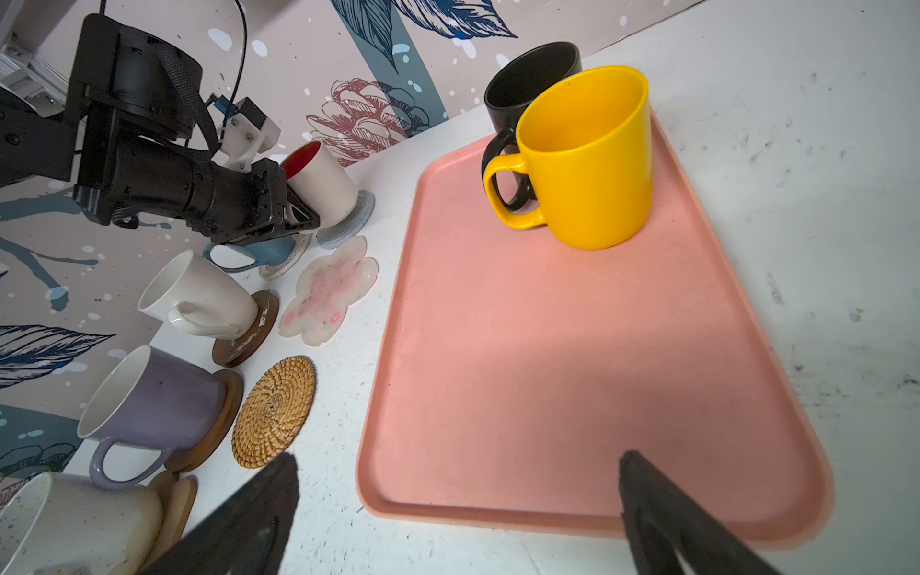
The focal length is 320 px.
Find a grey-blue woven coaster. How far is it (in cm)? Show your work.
Pixel: (356, 222)
Endpoints: (322, 248), (374, 196)
Span in the image = √((374 − 322)² + (248 − 196)²) = 74 px
Actual span ≈ 10.6 cm
Depth = focal length × actual span ÷ span in the image = 320 × 10.6 ÷ 74 = 45.8 cm
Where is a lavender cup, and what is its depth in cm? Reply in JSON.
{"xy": [149, 398], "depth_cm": 31.0}
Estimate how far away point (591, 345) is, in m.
0.224
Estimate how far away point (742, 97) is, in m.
0.279
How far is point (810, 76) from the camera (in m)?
0.258
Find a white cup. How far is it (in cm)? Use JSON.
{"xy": [199, 298], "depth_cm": 37.5}
